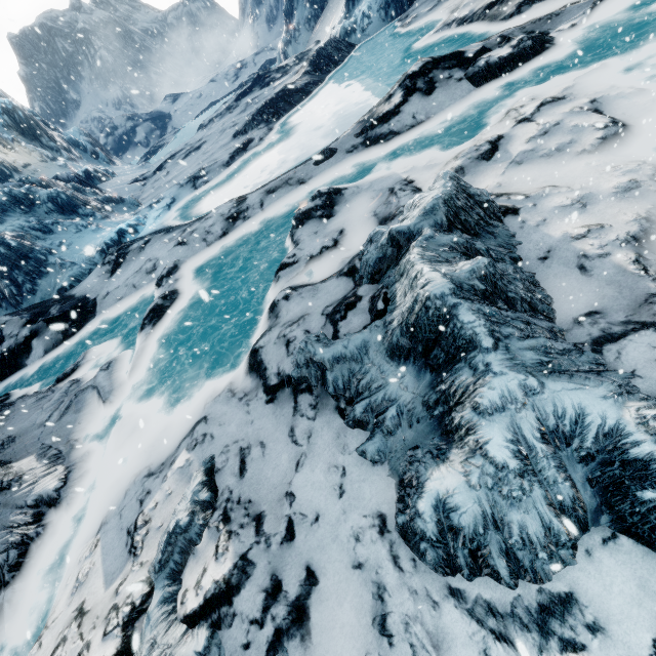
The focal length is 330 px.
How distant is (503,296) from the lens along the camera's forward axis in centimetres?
334

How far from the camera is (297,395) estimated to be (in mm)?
4352

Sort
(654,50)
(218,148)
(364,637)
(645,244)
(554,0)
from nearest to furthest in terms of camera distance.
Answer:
(364,637) → (645,244) → (654,50) → (554,0) → (218,148)

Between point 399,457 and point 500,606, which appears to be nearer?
point 500,606

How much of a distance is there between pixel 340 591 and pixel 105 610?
107 inches

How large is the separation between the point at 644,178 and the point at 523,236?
1.65 m

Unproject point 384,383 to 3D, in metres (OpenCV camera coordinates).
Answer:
(0.63, 0.62, 3.66)

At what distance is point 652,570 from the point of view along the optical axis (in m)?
2.05

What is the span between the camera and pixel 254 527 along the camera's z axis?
3.45 meters

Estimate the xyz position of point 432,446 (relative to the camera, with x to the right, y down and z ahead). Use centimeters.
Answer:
(97, 110, 306)

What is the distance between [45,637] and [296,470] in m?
3.48

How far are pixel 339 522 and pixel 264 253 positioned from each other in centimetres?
707

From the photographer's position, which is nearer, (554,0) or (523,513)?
(523,513)

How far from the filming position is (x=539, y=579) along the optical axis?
233cm

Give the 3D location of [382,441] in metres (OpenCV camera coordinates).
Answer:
(0.58, 1.20, 3.48)

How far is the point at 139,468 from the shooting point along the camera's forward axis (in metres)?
5.24

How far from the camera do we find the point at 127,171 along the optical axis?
3003 centimetres

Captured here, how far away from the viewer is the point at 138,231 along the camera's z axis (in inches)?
623

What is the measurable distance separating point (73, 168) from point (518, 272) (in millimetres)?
37095

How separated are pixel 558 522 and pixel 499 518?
0.37 metres

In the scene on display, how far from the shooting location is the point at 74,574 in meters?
4.38

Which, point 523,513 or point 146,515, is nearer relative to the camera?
point 523,513

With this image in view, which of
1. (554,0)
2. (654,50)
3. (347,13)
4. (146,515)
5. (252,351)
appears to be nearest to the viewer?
(146,515)
